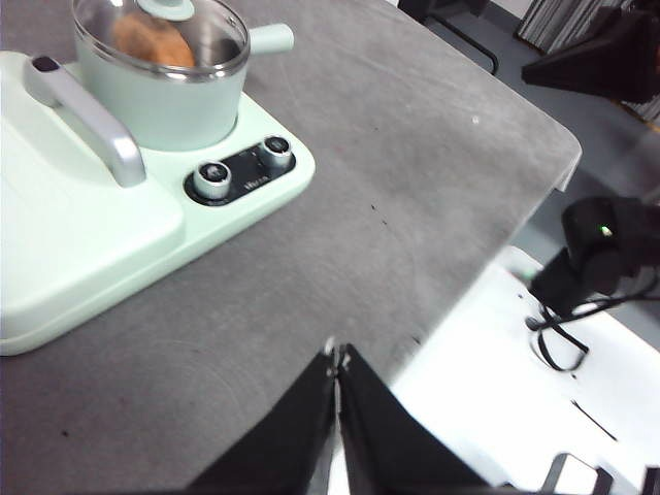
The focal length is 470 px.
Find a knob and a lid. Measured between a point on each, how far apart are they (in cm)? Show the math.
Knob: pixel (211, 177), depth ≈ 45.0 cm
Lid: pixel (182, 40), depth ≈ 43.9 cm
Offset in the image plane ≈ 12.8 cm
Depth offset = 45.0 - 43.9 = 1.1 cm
Total distance = sqrt(offset in the image plane^2 + depth offset^2) = sqrt(12.8^2 + 1.1^2) = 12.8 cm
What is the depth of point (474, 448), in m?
0.438
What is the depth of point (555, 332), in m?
0.557
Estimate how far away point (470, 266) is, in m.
0.586
